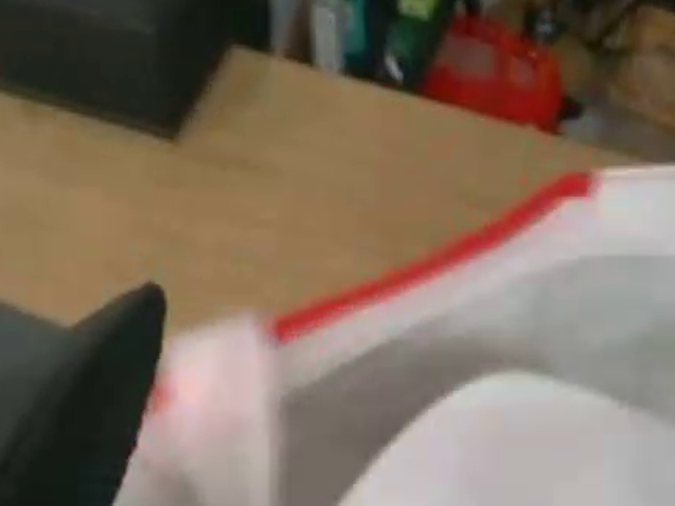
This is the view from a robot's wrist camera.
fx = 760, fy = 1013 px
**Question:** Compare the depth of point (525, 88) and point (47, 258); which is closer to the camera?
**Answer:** point (47, 258)

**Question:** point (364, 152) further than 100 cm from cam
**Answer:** no

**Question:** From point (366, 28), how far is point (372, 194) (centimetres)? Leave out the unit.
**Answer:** 46.1

